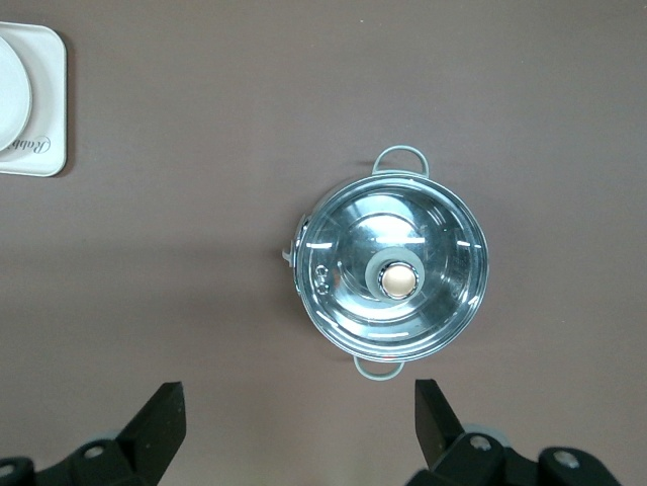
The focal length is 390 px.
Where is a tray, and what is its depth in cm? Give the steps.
Position in the image: (45, 111)
Edges: (33, 24), (33, 175)
Apparent size = 175 - 24 = 151 px
True size ≈ 22.1 cm
Depth = focal length * true size / apparent size = 390 * 22.1 / 151 = 57.1 cm
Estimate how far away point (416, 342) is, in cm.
52.0
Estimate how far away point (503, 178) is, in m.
0.603
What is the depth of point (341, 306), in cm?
53.9
